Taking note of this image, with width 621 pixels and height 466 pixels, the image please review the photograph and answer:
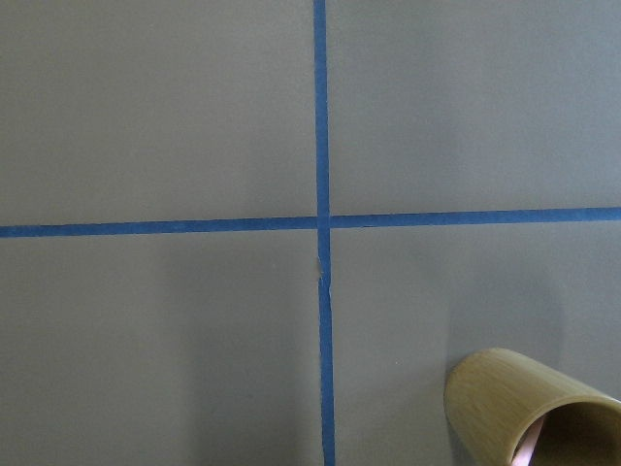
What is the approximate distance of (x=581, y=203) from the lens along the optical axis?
14.00 inches

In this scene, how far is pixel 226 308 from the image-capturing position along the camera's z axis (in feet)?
1.208

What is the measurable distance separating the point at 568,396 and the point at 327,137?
0.811 ft

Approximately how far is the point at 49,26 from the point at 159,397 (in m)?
0.336

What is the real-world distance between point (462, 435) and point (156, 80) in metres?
0.364

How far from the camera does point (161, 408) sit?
36.6 cm

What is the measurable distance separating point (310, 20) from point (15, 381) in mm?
392

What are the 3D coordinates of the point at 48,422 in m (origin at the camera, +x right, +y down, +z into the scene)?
(-0.219, 0.159, 0.371)

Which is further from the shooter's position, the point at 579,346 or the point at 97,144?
the point at 97,144

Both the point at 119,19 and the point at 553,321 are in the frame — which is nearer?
the point at 553,321

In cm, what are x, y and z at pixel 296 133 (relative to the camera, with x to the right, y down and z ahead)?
(-1.3, -8.2, 37.4)

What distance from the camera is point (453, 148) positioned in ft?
1.198

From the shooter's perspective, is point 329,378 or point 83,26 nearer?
point 329,378

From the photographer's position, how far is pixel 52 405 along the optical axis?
372mm

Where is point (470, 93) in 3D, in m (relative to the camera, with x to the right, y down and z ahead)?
(0.130, -0.113, 0.367)

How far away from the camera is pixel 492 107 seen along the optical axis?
0.365 m

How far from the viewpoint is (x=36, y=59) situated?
0.393m

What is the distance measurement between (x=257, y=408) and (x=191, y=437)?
2.32 inches

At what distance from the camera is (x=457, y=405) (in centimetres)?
31.4

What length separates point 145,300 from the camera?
0.373m

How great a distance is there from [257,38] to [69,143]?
0.607 feet
